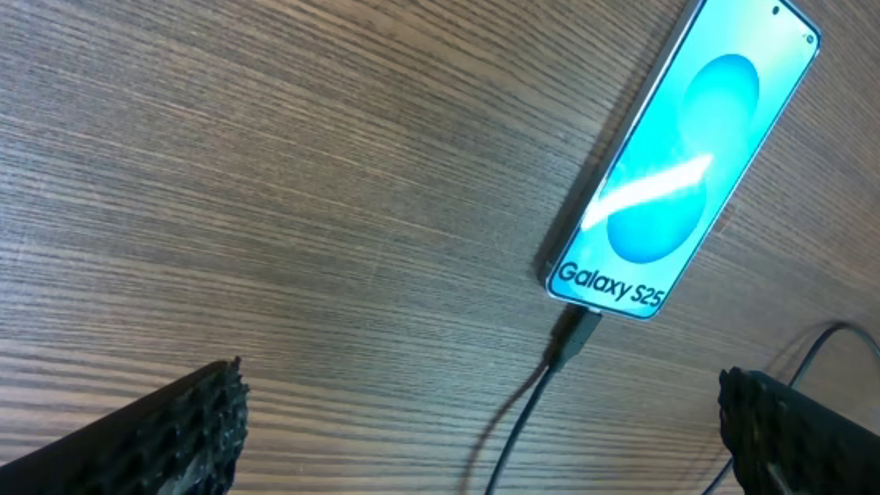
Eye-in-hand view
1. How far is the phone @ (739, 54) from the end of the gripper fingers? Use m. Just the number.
0.172
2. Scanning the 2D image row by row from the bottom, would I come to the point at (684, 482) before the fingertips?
yes
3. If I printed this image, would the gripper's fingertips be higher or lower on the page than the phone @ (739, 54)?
lower
